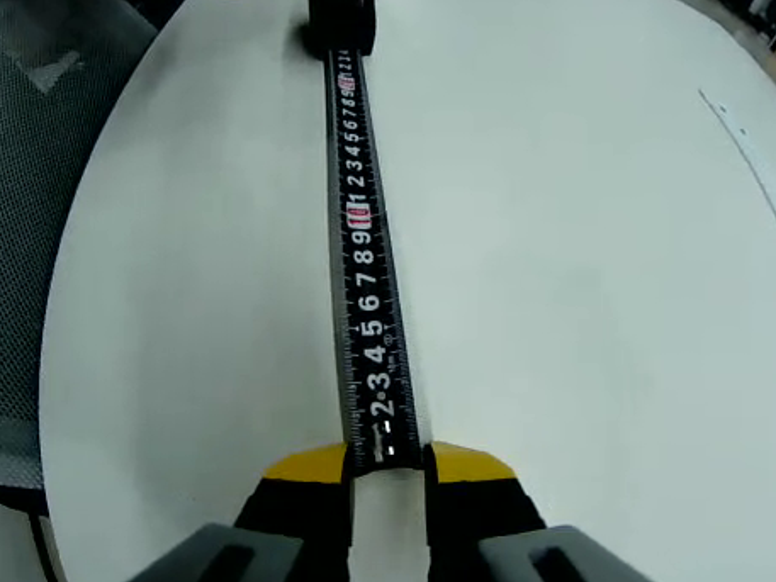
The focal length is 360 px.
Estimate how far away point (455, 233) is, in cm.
16.5
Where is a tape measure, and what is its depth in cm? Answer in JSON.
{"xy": [372, 357], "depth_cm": 13.0}
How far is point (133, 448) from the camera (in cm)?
12.1
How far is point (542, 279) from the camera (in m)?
0.157
